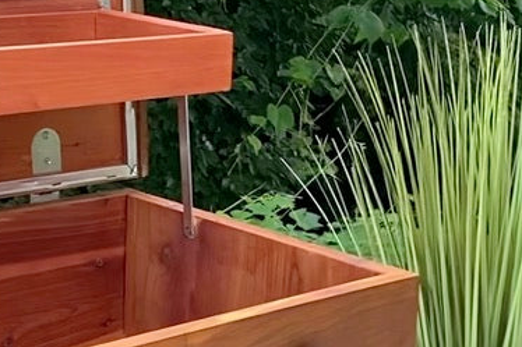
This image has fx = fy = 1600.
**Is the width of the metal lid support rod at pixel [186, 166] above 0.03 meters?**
No.

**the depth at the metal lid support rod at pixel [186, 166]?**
Its depth is about 1.79 meters.

